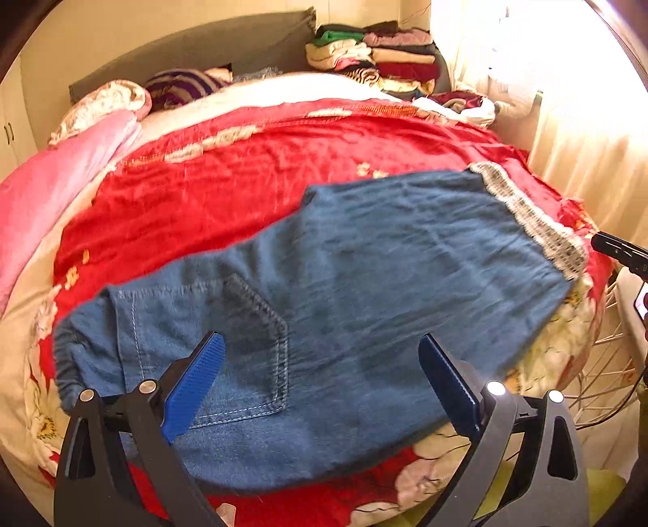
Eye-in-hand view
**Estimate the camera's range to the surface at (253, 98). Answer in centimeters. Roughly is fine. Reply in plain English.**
The surface at (253, 98) sits 77 cm from the camera.

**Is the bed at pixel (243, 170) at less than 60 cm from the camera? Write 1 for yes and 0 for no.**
1

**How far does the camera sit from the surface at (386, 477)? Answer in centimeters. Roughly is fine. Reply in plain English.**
The z-distance from the camera to the surface at (386, 477) is 11 cm.

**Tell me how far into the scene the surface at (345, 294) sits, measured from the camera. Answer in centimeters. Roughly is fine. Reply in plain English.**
Seen from the camera, the surface at (345, 294) lies at a depth of 17 cm.

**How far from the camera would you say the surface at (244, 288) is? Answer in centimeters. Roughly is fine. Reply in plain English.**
The distance between the lens and the surface at (244, 288) is 17 cm.

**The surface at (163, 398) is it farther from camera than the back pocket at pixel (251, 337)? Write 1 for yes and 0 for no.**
0

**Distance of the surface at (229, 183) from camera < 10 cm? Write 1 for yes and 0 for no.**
0

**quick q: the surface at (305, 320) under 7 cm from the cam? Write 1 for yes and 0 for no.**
0

